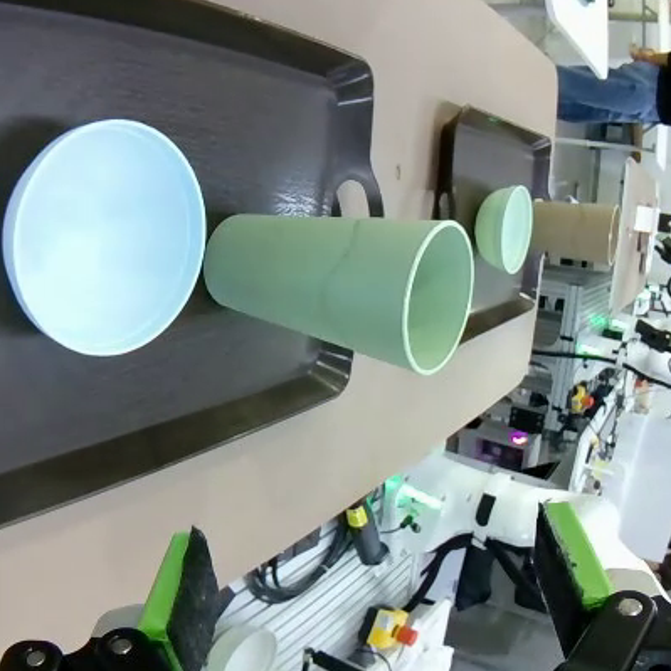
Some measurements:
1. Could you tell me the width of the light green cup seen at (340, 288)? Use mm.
The light green cup seen at (340, 288) has a width of 75 mm.
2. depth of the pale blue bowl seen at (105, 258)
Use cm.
The pale blue bowl seen at (105, 258) is at a depth of 31.4 cm.
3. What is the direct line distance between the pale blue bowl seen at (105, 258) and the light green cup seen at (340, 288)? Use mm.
The distance separating the pale blue bowl seen at (105, 258) and the light green cup seen at (340, 288) is roughly 129 mm.
